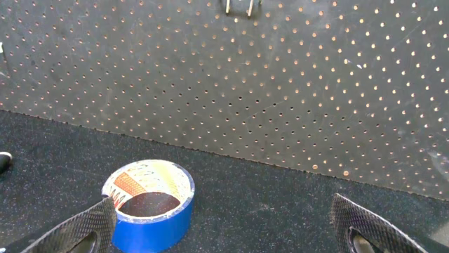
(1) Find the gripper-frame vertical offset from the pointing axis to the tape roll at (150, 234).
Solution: 11.5 cm down
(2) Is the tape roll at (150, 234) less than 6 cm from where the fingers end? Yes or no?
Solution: no
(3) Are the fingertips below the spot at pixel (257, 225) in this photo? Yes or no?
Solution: no
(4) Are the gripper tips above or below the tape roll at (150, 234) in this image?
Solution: above
